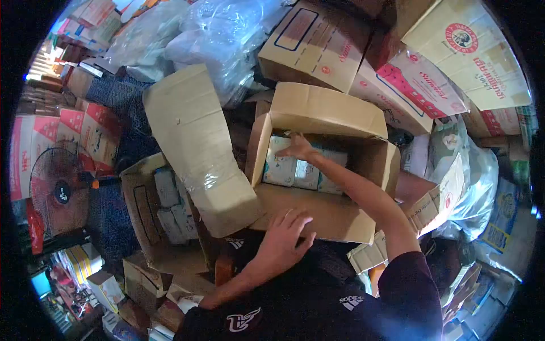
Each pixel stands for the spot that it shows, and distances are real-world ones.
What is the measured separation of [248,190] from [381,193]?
29.9 cm

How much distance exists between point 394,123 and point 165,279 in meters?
1.323

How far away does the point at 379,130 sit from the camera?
0.408 meters

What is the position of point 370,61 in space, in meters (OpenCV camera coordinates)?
(0.366, -0.429, 0.499)

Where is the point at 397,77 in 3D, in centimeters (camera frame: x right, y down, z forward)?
(42.8, -33.8, 43.8)

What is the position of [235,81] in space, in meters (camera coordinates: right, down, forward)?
(-0.168, -0.376, 0.636)

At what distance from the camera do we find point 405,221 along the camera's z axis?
27.9cm

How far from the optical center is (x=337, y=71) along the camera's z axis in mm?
515

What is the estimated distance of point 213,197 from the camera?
33.3 cm

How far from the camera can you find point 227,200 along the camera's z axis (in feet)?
1.124

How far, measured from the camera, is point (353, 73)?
513mm

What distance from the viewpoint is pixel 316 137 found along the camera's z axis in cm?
59.7

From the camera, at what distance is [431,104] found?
42.8 cm

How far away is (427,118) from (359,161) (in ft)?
1.388

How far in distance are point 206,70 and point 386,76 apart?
0.600 m

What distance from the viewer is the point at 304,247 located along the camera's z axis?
0.312 metres

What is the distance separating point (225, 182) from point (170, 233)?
0.465 m
